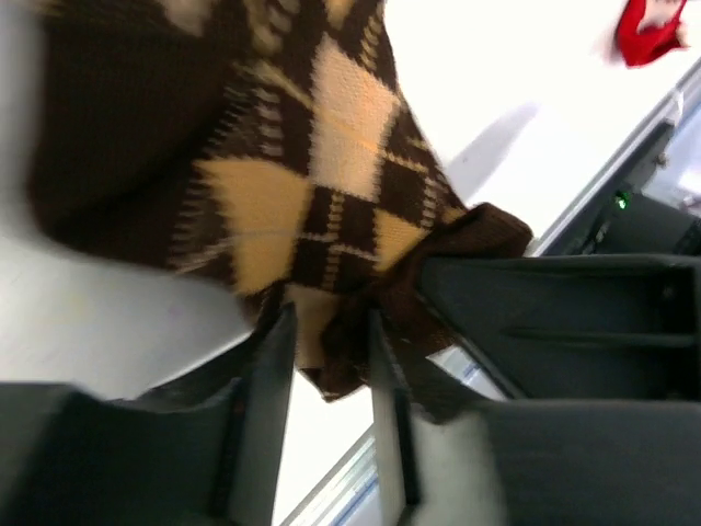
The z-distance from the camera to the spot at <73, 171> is 8.2 centimetres.
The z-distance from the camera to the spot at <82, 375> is 11.1 centimetres.
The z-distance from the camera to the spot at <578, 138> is 26.5 centimetres.
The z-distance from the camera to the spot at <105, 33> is 7.3 centimetres.
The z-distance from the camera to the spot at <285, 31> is 8.9 centimetres.
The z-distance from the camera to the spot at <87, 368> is 11.1 centimetres.
